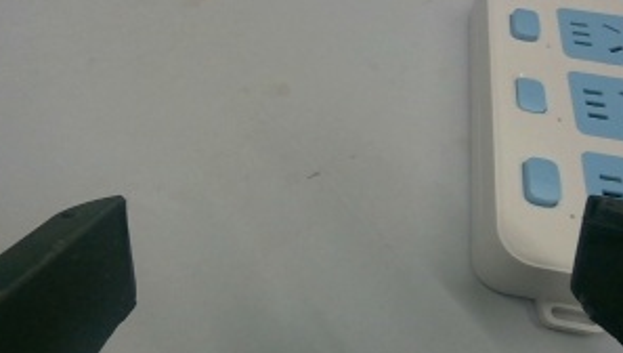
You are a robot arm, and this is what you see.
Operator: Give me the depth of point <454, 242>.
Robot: 177mm.
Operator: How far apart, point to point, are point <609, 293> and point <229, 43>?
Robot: Best guess: 199mm.
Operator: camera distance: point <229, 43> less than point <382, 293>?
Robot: Nope.
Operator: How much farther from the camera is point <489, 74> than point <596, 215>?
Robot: Roughly 106mm farther from the camera.
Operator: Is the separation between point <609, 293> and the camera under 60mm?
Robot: Nope.
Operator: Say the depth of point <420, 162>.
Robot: About 197mm from the camera.
